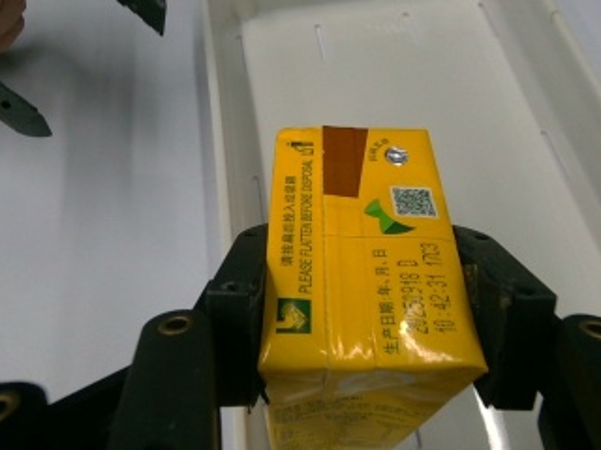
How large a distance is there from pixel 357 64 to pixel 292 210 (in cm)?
21.8

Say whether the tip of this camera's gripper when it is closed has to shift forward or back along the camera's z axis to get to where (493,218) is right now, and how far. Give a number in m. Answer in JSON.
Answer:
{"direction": "forward", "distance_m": 0.107}

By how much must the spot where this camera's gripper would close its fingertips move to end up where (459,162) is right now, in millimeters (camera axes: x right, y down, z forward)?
(79, -44, 124)

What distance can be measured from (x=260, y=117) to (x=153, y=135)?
69mm

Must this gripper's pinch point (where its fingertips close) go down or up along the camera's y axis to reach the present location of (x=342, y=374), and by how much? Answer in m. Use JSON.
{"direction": "down", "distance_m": 0.020}

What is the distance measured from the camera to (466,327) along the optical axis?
74mm

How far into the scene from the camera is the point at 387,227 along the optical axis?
85 mm

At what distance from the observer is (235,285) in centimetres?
7.4

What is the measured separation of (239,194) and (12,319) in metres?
0.134

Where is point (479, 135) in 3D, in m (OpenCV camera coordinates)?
(0.109, -0.054, 0.242)

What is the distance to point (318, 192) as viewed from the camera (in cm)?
9.1

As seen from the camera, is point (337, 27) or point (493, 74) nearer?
point (493, 74)

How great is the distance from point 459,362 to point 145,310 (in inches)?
7.10

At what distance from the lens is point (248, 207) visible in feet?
0.712

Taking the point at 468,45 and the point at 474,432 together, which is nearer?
the point at 474,432

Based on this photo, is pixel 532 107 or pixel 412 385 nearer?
pixel 412 385

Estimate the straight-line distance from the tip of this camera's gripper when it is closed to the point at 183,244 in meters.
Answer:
0.141

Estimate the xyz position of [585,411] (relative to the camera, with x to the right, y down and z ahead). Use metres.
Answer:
(0.039, 0.026, 0.053)

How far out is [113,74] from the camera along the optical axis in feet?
0.938

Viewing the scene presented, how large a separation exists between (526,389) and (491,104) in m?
0.224

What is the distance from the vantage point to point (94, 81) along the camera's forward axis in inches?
11.19

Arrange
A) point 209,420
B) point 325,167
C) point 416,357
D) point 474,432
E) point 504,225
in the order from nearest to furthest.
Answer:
point 209,420 < point 416,357 < point 325,167 < point 474,432 < point 504,225

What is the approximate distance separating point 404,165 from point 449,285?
3.1 cm

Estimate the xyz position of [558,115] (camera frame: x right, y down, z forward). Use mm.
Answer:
(155, -66, 236)

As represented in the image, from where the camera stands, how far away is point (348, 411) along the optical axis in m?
0.087

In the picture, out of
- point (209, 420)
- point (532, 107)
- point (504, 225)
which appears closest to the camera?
point (209, 420)

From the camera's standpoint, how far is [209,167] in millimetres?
249
